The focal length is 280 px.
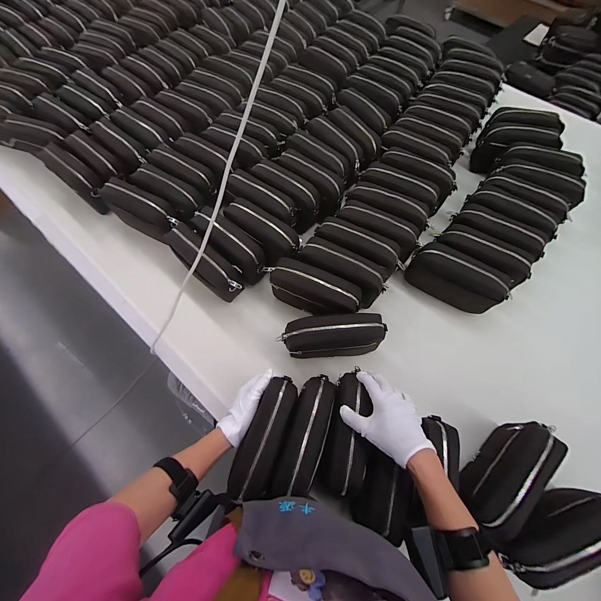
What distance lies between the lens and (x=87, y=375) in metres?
1.378

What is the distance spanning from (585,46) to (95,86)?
1.807 m

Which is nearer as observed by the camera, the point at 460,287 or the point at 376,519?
the point at 376,519

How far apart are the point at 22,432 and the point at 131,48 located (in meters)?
1.755

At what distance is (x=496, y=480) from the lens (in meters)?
0.441

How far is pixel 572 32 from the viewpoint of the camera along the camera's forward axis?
1163 mm

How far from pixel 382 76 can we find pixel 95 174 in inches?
32.88

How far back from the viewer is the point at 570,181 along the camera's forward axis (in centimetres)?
66.3

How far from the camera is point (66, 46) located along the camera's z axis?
2.979ft

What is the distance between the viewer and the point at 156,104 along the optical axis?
2.595 ft

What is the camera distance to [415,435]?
41.1cm

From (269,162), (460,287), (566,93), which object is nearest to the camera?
(460,287)

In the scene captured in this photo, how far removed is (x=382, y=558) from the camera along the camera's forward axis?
26.1 centimetres

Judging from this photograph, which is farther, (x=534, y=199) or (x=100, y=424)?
(x=100, y=424)

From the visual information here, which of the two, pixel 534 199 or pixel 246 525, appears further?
pixel 534 199

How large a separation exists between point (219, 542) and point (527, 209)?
78.9cm

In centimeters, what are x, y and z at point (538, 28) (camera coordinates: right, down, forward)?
(112.8, -128.7, 133.9)

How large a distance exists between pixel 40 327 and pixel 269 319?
1.637 metres

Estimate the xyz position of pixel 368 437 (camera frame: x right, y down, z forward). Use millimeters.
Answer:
(103, 208, 429)

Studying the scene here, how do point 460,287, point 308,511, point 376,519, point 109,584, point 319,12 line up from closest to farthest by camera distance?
1. point 109,584
2. point 308,511
3. point 376,519
4. point 460,287
5. point 319,12

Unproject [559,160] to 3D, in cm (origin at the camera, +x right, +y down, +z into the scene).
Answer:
(64.4, -34.9, 70.5)

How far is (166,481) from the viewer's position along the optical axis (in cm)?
38.5

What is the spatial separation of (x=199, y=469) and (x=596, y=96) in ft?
5.768
